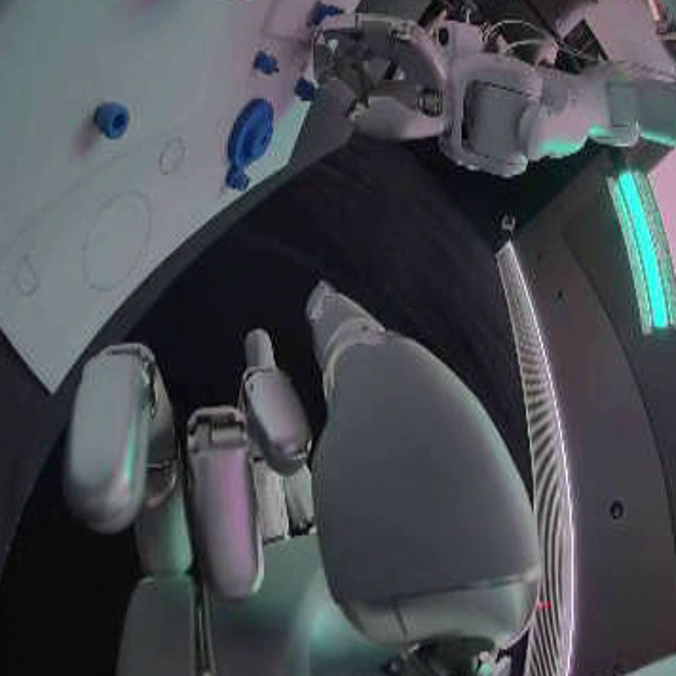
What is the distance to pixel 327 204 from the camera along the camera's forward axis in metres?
1.037

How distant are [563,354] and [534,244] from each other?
1.279 meters

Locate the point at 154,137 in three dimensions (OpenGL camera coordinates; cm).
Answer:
(-11.8, 11.1, -12.7)

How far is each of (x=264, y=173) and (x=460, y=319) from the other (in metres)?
1.278

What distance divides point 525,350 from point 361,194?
1.608 metres

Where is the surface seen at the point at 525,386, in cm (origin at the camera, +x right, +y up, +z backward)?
(137.4, -24.0, -157.0)

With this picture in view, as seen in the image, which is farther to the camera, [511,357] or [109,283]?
[511,357]

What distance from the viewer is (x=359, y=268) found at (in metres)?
0.971

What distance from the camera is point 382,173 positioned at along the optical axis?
1586 millimetres

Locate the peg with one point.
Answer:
[112, 120]

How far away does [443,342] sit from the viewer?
3.693ft

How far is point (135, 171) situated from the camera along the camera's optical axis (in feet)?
0.418

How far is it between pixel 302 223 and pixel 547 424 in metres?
1.663

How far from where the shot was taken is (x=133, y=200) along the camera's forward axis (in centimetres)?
13.9

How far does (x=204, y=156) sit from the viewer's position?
191mm

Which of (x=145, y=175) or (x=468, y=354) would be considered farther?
(x=468, y=354)

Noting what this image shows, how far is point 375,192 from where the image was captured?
4.492 feet

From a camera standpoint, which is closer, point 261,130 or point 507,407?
point 261,130

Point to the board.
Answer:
(19,139)
